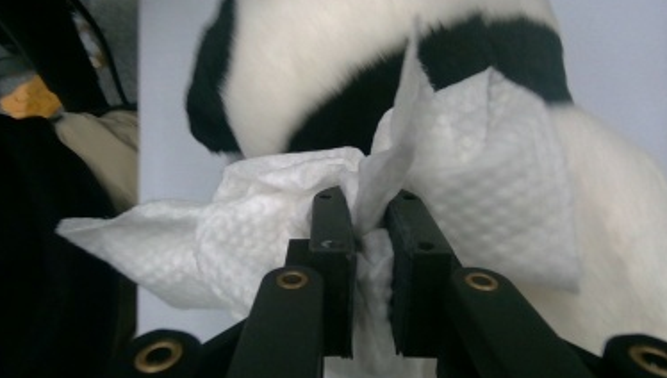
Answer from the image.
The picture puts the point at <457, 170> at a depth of 92 mm.
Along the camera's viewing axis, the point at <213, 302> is 114 mm out.
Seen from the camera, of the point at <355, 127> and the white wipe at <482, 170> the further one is the point at <355, 127>.
